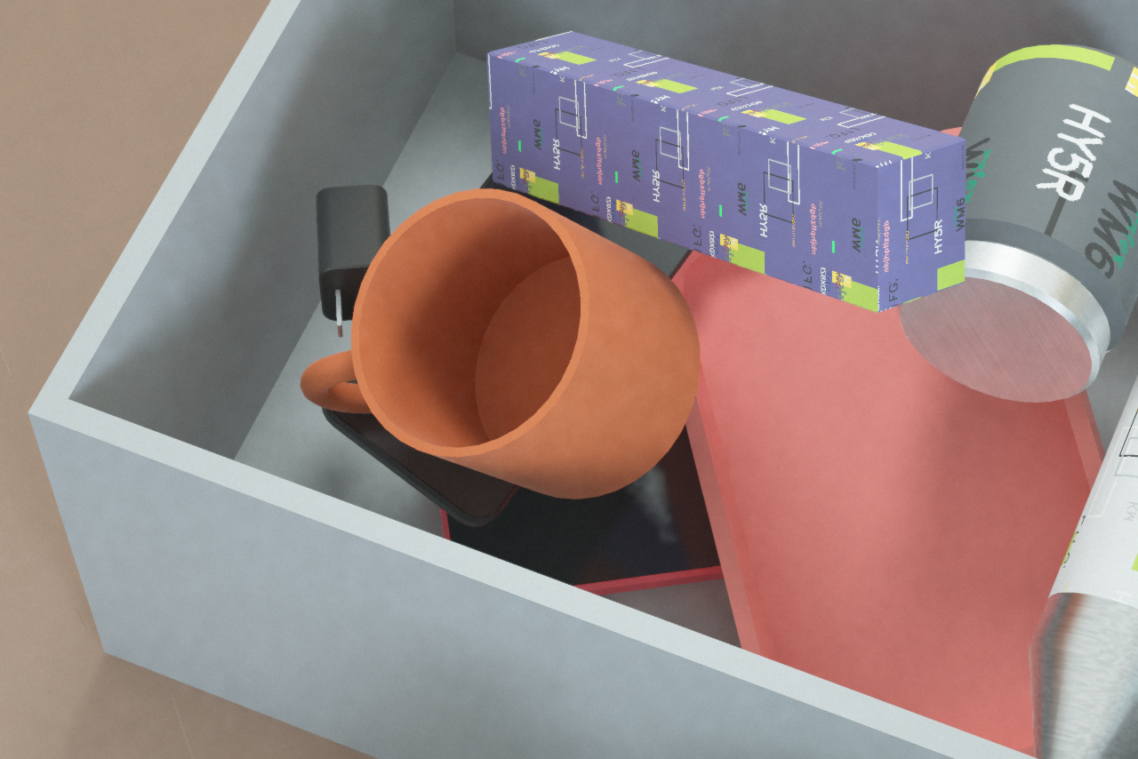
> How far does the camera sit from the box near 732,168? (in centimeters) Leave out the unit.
95.0
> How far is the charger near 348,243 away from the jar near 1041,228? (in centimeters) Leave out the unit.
23.4
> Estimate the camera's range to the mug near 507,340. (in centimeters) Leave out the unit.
102.9
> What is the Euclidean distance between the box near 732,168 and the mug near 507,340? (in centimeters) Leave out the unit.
12.0
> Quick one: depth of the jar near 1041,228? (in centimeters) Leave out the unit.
95.9
